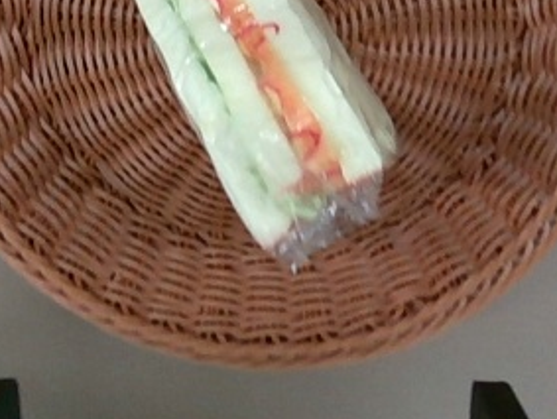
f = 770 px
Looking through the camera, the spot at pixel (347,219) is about 24.0 cm away.
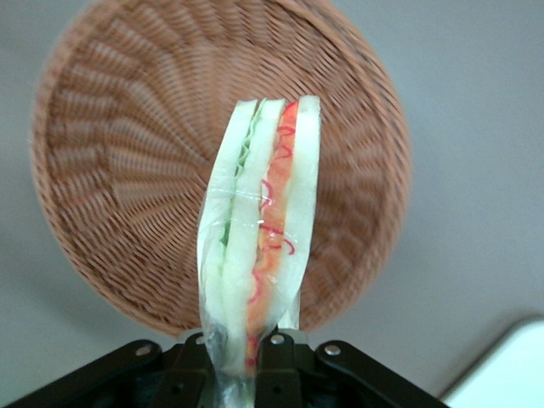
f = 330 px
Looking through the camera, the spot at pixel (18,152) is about 31.9 cm away.
